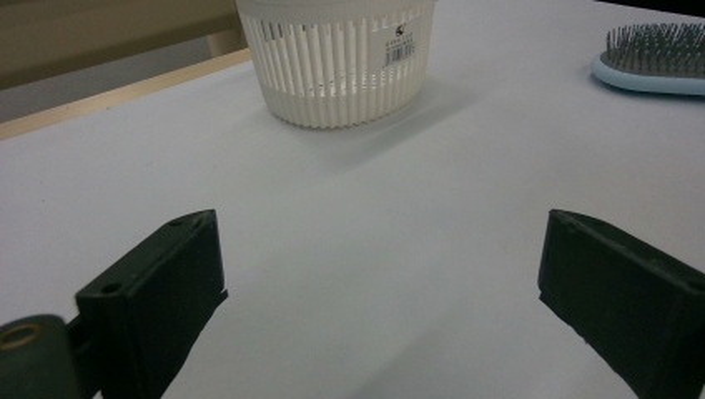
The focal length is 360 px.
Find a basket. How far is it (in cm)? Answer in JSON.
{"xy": [333, 67], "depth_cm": 26.1}
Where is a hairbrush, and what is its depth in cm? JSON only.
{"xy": [657, 57], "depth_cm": 32.0}
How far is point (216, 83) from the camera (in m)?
0.38
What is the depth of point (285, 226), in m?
0.22
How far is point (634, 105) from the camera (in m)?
0.30
